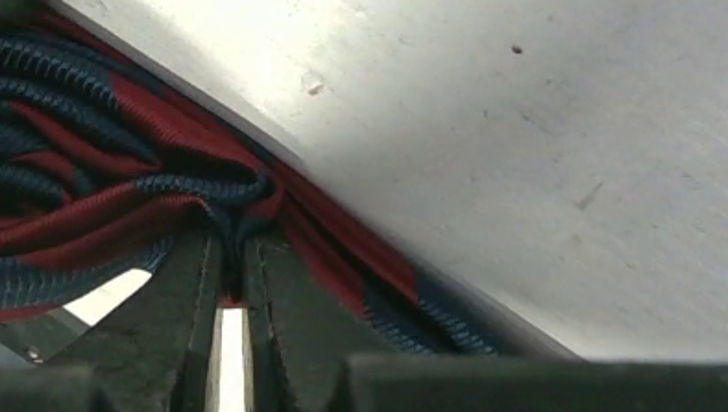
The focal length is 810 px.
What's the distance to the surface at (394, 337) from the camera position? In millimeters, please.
141
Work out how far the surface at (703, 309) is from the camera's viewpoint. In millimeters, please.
117
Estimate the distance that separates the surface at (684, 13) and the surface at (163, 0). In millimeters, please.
68
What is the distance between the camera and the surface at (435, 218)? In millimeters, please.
128
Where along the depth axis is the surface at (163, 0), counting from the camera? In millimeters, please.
112
